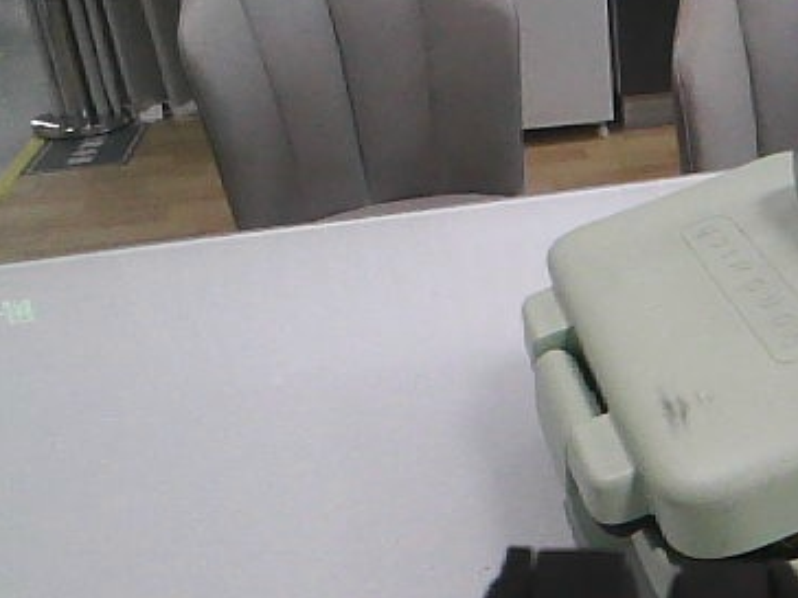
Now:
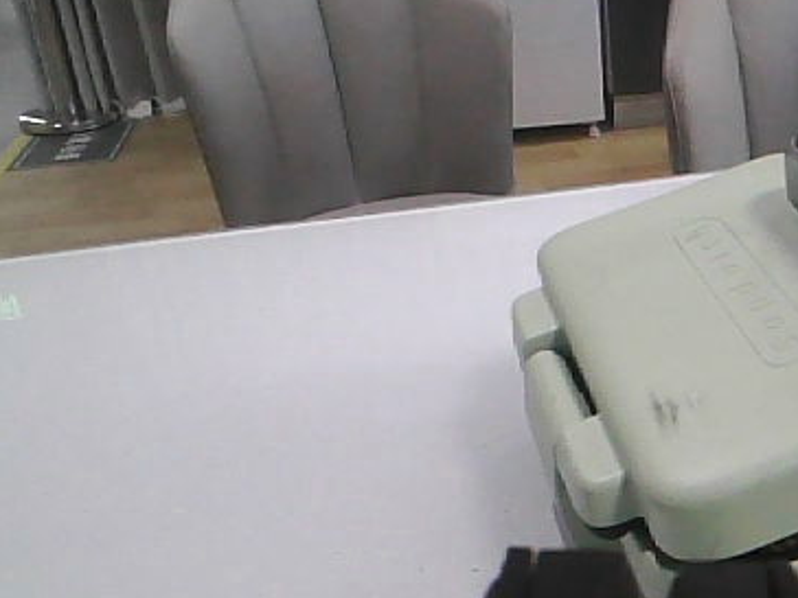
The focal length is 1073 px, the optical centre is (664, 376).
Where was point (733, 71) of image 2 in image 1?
[742, 70]
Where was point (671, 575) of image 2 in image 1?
[675, 573]
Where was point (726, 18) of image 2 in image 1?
[735, 17]
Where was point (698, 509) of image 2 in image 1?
[709, 506]
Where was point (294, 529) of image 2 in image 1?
[307, 527]
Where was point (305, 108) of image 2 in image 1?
[316, 110]
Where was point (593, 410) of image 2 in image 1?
[603, 409]
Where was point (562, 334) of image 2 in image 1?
[572, 333]
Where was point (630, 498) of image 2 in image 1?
[640, 495]
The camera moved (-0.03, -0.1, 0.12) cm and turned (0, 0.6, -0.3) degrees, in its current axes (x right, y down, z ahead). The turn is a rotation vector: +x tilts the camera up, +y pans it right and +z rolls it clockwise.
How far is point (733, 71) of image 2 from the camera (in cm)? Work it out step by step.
In image 1: (742, 70)
Lens distortion: small
Corrected for the turn = (742, 70) rotated by (0, -0.6, 0.3) degrees = (732, 71)
Disparity in x = 732 − 733 = -1 px, too small to triangulate
Depth ≈ 136.6 cm
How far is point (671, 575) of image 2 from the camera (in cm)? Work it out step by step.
In image 1: (675, 573)
Lens distortion: small
Corrected for the turn = (675, 573) rotated by (0, -0.6, 0.3) degrees = (663, 573)
Disparity in x = 663 − 671 = -8 px, too small to triangulate
Depth ≈ 40.5 cm
